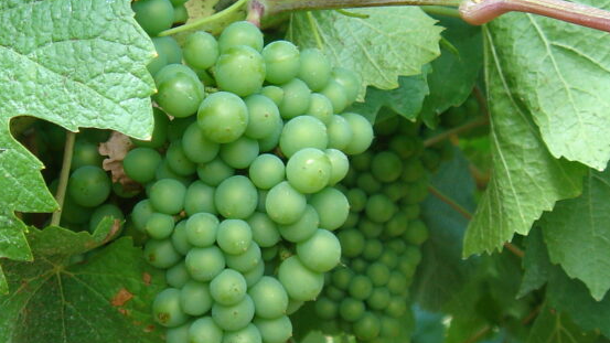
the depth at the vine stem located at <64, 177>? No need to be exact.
47 cm
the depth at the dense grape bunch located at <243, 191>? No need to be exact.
45 cm
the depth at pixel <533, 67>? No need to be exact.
50 cm
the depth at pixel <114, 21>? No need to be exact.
42 cm
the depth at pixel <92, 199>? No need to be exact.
48 cm
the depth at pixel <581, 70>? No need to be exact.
49 cm
